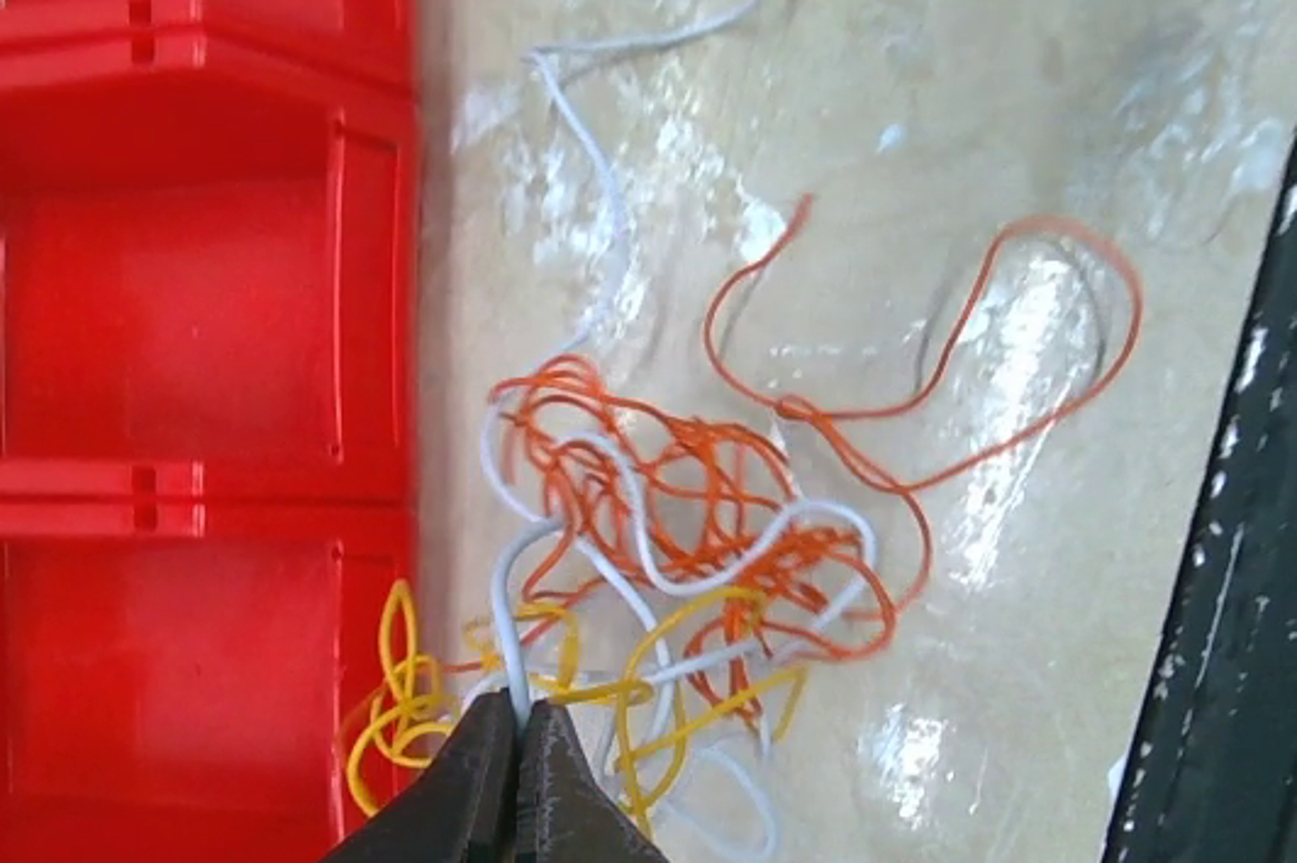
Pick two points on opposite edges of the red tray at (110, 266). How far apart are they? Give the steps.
Actual size ≈ 11.9 cm
Edges: (93, 496), (99, 40)
Size in the image = √((99 - 93)² + (496 - 40)²) = 456 px
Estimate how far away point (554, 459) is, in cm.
30.8
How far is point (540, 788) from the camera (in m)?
0.102
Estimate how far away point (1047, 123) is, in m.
0.277
